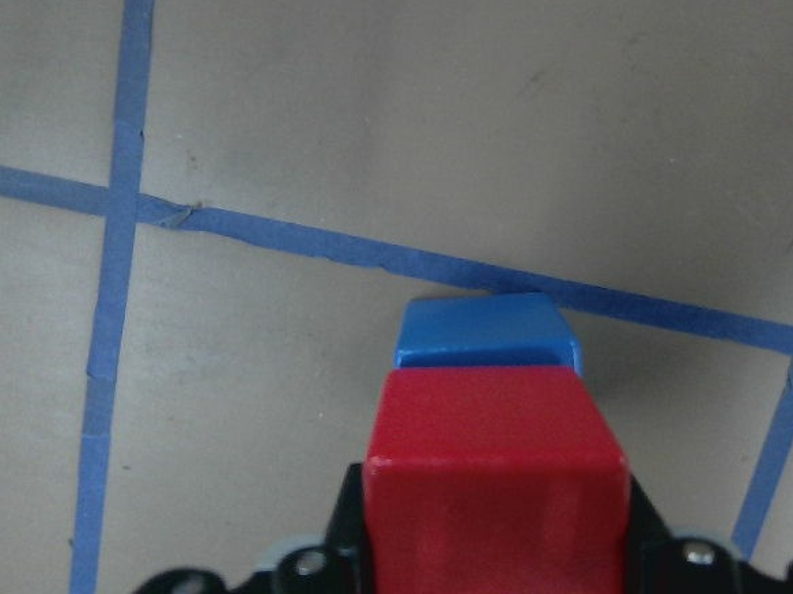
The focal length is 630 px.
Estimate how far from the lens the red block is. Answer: 12 centimetres
